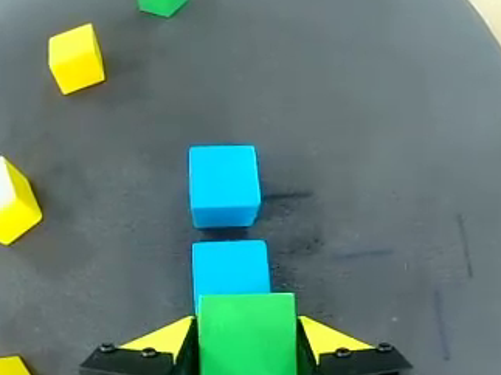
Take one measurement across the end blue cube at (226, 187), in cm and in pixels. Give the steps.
Actual size ≈ 2.9 cm
Edges: (190, 187), (259, 187)
Size in the image = 259 - 190 = 69 px
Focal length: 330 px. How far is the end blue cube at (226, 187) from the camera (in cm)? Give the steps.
Depth = focal length * actual size / size in the image = 330 * 2.9 / 69 = 13.9 cm
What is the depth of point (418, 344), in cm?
14.5
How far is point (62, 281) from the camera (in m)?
0.141
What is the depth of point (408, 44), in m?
0.227
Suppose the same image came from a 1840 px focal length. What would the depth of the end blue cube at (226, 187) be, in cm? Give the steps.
Depth = focal length * actual size / size in the image = 1840 * 2.9 / 69 = 77.3 cm
